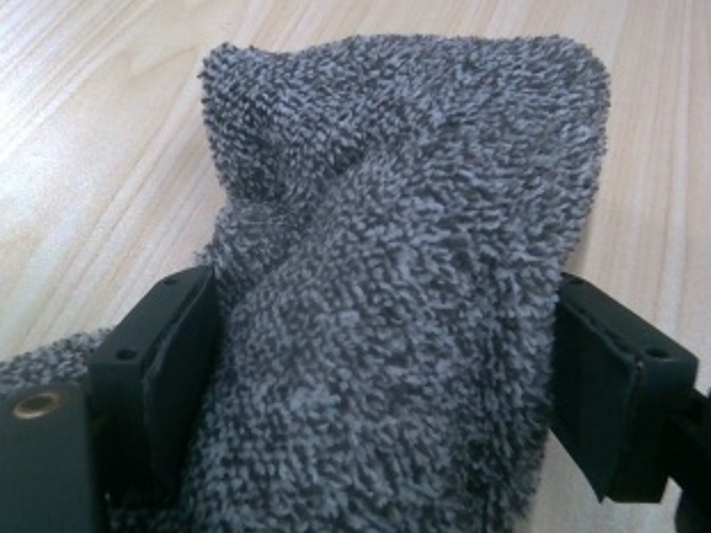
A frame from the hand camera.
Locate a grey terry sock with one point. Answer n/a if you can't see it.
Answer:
column 385, row 225
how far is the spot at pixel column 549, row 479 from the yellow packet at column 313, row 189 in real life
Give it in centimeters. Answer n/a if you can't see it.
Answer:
n/a
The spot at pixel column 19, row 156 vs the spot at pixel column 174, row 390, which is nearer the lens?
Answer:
I'd say the spot at pixel column 174, row 390.
